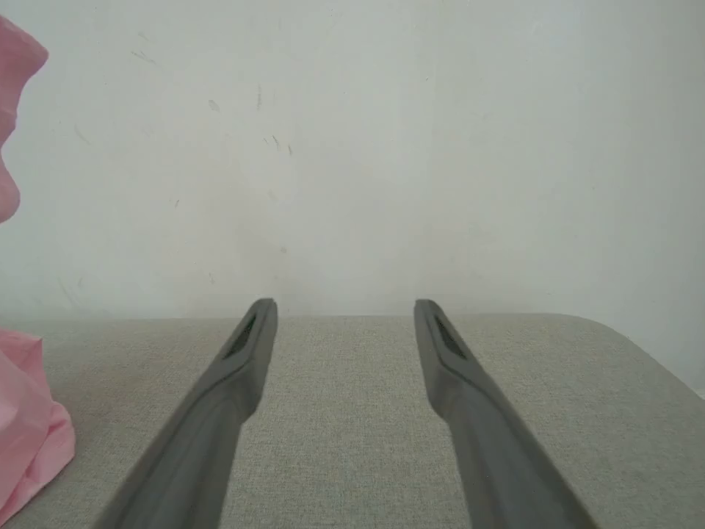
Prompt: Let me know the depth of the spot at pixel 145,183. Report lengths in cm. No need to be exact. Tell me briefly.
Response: Estimated at 53 centimeters.

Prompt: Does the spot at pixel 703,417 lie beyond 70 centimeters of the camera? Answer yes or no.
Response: No.

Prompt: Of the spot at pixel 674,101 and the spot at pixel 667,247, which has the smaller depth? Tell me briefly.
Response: The nearer one is the spot at pixel 674,101.

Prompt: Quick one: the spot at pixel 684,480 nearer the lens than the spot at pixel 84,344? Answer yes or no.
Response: Yes.

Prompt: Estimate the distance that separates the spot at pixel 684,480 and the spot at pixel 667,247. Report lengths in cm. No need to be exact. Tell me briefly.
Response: That's roughly 45 centimeters.

